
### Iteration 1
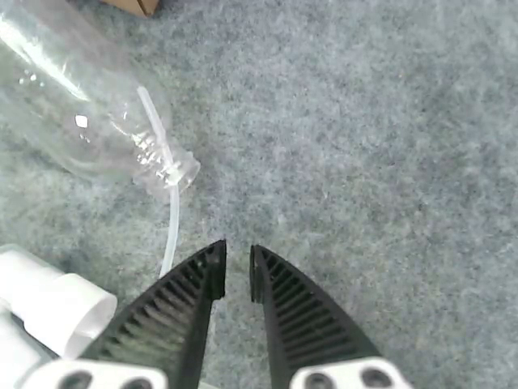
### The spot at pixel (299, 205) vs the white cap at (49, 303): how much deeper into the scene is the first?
27 mm.

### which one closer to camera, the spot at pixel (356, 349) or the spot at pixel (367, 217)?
The spot at pixel (356, 349).

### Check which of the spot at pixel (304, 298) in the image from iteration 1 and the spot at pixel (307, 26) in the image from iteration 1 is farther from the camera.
The spot at pixel (307, 26) in the image from iteration 1.


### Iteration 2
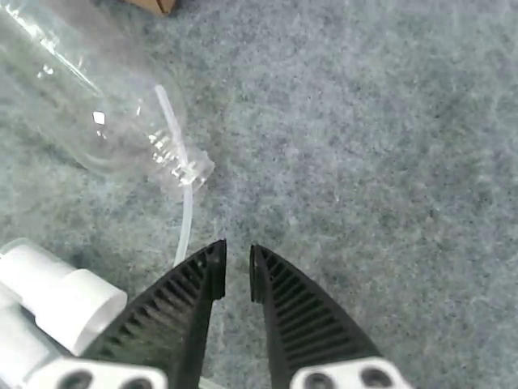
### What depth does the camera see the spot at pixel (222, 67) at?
148 mm.

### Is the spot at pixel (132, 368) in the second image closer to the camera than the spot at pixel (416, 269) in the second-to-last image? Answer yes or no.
Yes.

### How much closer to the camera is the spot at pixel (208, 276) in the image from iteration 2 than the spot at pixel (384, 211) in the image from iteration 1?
31 mm.

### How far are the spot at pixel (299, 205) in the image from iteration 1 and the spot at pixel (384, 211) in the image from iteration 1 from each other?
33 mm.

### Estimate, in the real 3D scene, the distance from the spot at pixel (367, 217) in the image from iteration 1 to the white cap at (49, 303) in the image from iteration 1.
114 mm.

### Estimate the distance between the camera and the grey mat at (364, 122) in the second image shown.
147 mm.

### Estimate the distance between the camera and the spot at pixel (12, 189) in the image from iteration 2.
138 mm.

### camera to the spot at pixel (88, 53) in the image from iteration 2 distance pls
144 mm.

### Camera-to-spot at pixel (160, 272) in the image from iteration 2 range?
137 mm.

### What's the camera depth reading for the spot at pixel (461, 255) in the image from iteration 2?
142 mm.

